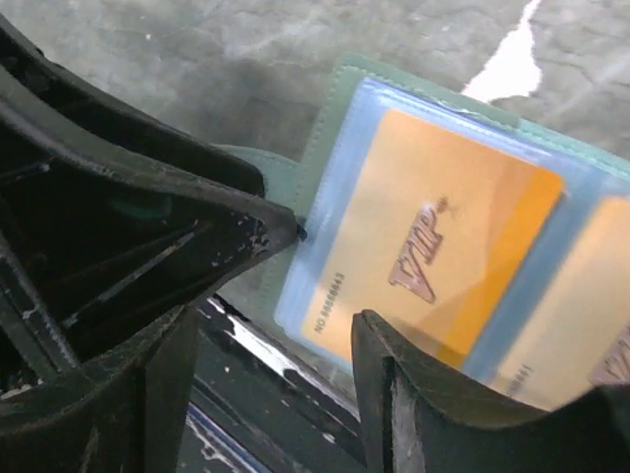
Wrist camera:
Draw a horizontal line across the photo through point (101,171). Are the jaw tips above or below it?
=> Below.
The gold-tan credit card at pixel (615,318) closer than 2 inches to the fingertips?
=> No.
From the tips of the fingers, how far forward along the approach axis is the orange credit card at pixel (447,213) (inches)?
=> 1.0 inches.
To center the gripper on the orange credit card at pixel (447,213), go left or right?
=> Right.
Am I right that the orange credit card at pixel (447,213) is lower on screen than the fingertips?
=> No.
